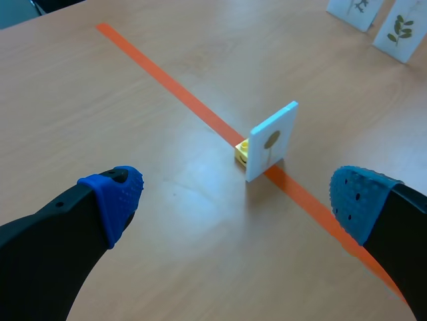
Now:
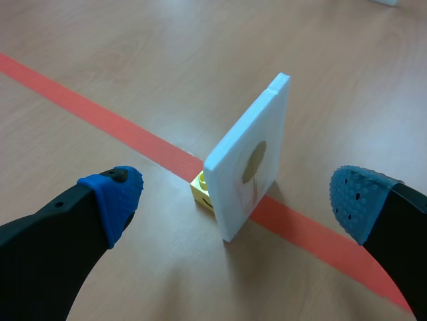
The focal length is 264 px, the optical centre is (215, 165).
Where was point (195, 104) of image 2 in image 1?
[246, 102]
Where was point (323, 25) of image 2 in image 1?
[348, 66]
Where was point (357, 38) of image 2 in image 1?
[368, 81]
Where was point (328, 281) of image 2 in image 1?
[297, 214]
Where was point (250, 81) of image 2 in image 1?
[285, 95]
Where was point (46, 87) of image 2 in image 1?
[153, 69]
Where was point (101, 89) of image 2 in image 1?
[188, 78]
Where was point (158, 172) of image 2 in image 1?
[216, 137]
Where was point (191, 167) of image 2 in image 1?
[236, 139]
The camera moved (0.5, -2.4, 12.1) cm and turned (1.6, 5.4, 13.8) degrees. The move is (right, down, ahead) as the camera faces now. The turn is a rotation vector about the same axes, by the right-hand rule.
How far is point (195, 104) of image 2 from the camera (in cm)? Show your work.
Same point in image 1: (246, 102)
Lens distortion: small
With the camera's turn undone = (246, 102) rotated by (-1.6, -5.4, -13.8) degrees = (206, 107)
Shift in x = 206 - 195 = 11 px
Pixels from centre = 206 - 215 = -9 px
Depth = (focal length * move right - pixels from centre * move ahead) / shift = (264 * 0.5 - (-9) * 12.1) / 11 = (132 - (-108.9)) / 11 = 240.9 / 11 = 21.9 cm
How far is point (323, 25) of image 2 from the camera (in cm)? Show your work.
Same point in image 1: (348, 66)
Lens distortion: small
With the camera's turn undone = (348, 66) rotated by (-1.6, -5.4, -13.8) degrees = (292, 53)
Shift in x = 292 - 323 = -31 px
Pixels from centre = 292 - 215 = 77 px
Depth = (focal length * move right - pixels from centre * move ahead) / shift = (264 * 0.5 - 77 * 12.1) / (-31) = (132 - 931.7) / (-31) = -799.7 / (-31) = 25.8 cm
